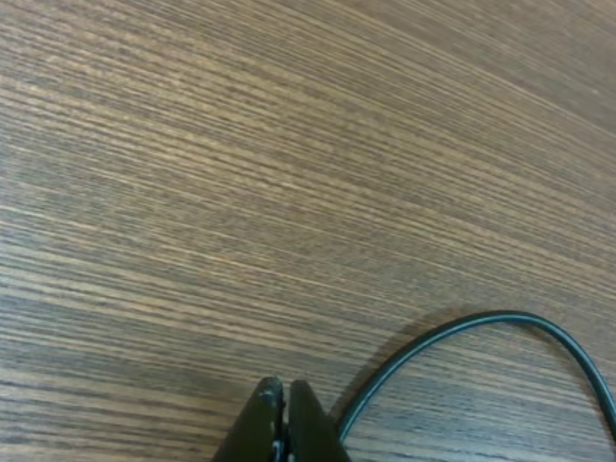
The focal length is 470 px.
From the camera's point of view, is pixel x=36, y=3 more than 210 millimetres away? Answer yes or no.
No
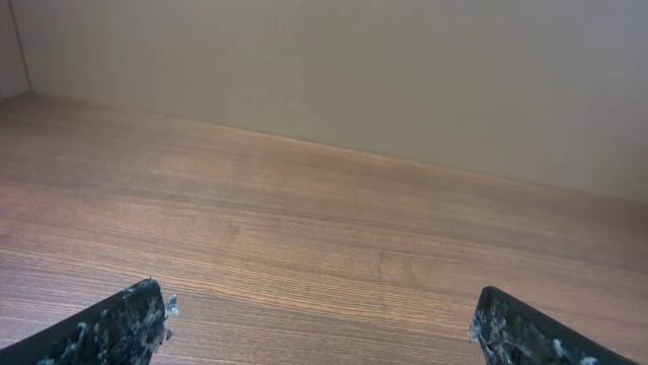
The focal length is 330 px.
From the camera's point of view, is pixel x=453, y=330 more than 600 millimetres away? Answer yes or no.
No
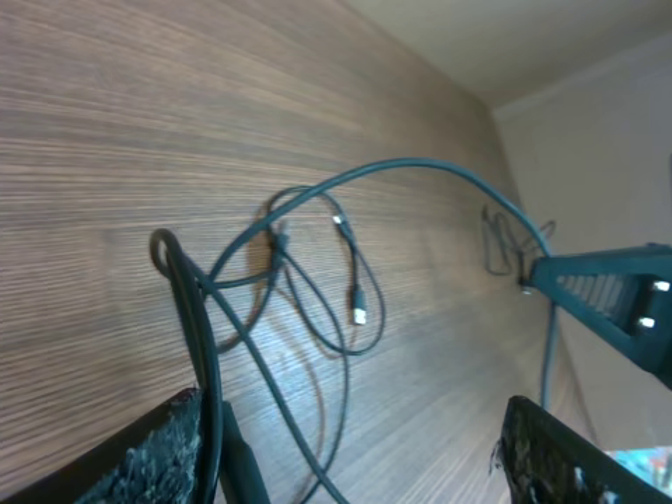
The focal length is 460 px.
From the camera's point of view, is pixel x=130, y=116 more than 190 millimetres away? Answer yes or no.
Yes
